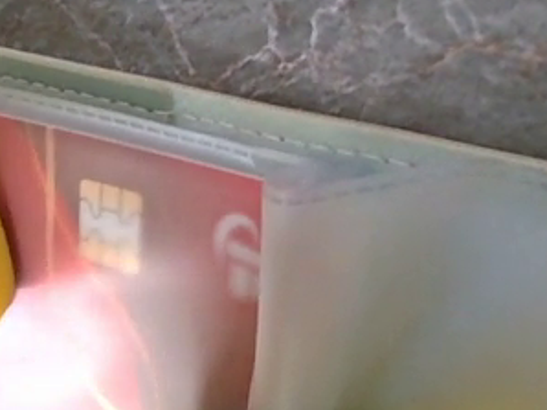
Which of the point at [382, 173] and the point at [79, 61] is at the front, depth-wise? The point at [382, 173] is nearer the lens.
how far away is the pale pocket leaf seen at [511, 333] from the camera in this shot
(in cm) Close to 7.2 cm.
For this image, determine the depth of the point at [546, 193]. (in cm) Depth: 6.8 cm.
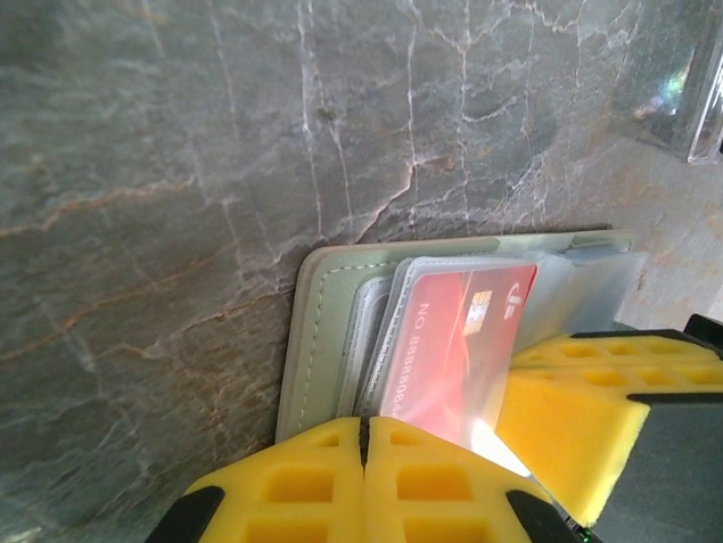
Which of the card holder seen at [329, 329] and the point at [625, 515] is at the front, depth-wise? The card holder seen at [329, 329] is nearer the lens.
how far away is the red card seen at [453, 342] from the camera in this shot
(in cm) Close to 10.3 cm.
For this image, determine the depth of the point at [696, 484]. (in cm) Depth: 10.5 cm.
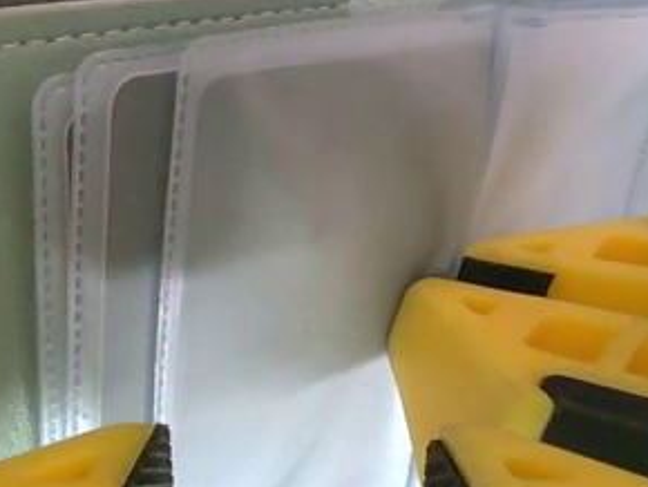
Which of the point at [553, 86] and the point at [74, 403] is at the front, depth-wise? The point at [74, 403] is nearer the lens.
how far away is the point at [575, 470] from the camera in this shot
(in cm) Close to 8.2 cm.
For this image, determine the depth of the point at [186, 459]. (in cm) Depth: 13.0 cm.
